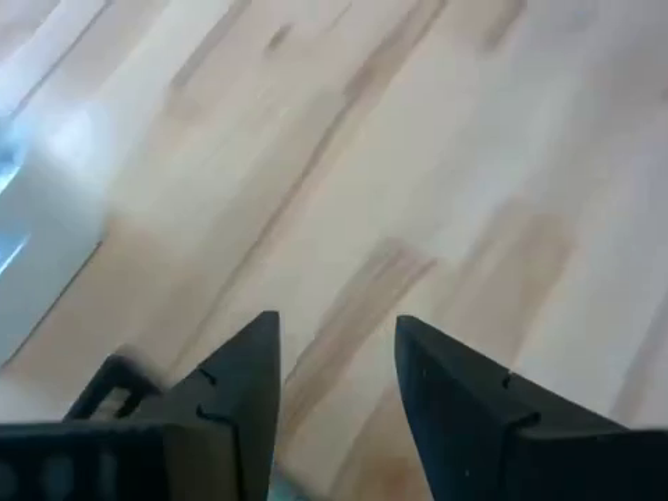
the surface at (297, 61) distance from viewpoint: 28.7 cm.
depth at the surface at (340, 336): 23.0 cm.
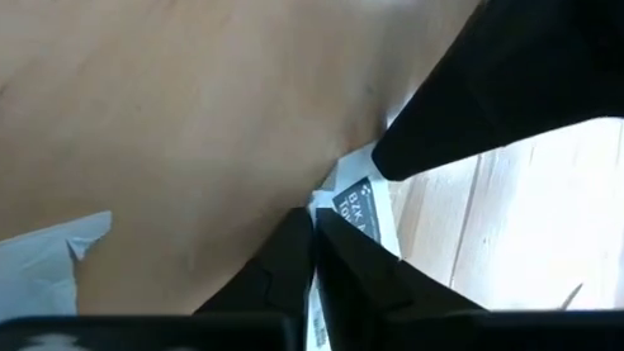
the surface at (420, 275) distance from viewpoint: 7.2 cm.
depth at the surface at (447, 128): 10.8 cm.
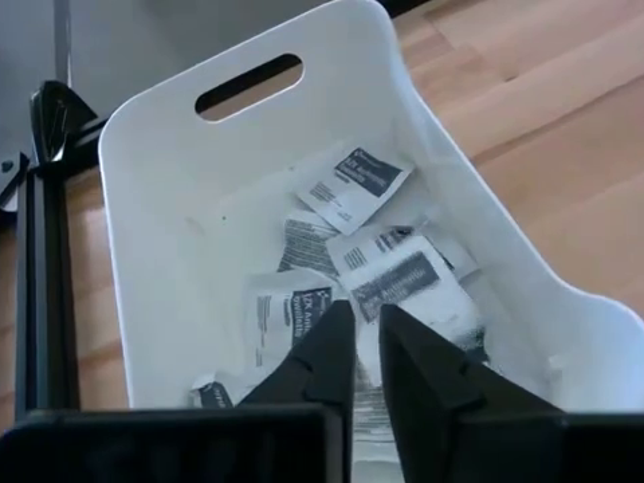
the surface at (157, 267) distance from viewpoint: 17.6 cm.
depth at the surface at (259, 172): 23.8 cm.
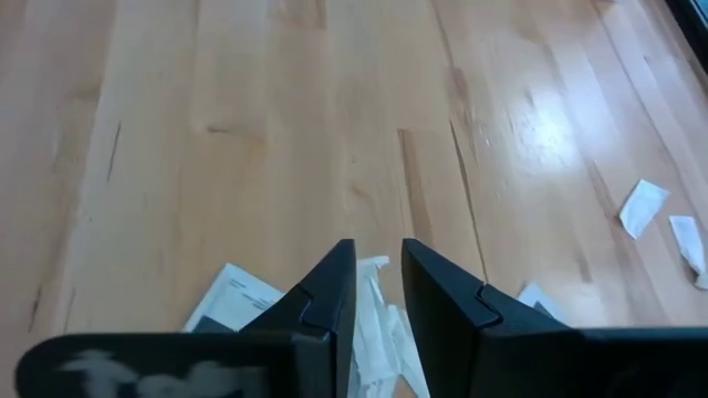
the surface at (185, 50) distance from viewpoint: 22.1 cm.
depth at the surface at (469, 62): 29.4 cm.
